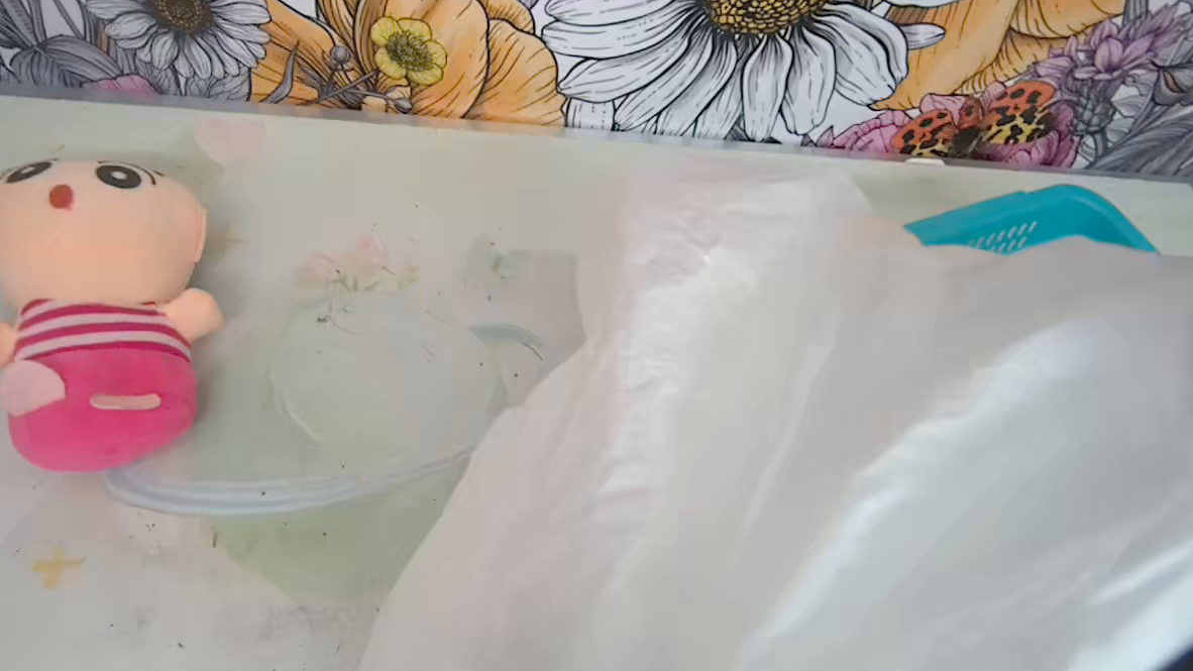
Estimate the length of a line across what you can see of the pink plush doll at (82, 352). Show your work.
Physical span ≈ 16.5 cm
Edges: (78, 471), (89, 161)
Span in pixels = √((89 - 78)² + (471 - 161)²) = 310 px
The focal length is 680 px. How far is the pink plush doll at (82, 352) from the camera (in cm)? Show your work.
Distance from the camera = focal length × physical span / span in pixels = 680 × 16.5 / 310 = 36.2 cm
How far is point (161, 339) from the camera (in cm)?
38.4
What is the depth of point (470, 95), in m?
0.59
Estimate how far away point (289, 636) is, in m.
0.37
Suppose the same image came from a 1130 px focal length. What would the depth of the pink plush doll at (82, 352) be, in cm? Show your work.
Distance from the camera = focal length × physical span / span in pixels = 1130 × 16.5 / 310 = 60.1 cm
